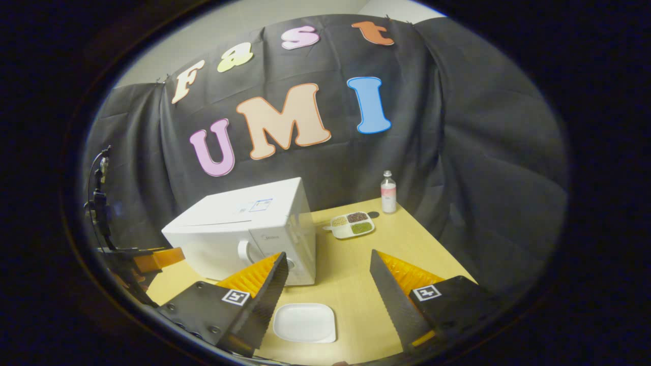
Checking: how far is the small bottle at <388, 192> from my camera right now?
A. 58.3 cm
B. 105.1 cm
A.
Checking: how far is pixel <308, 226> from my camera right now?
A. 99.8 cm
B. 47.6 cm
B.
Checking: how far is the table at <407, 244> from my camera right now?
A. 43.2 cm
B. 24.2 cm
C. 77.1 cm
A.
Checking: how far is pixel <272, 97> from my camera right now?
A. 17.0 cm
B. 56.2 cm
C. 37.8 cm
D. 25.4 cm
B.
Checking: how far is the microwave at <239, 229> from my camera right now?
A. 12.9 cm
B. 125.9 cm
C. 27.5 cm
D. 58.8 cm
C.
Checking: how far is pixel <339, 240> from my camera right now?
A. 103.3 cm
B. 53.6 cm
B.
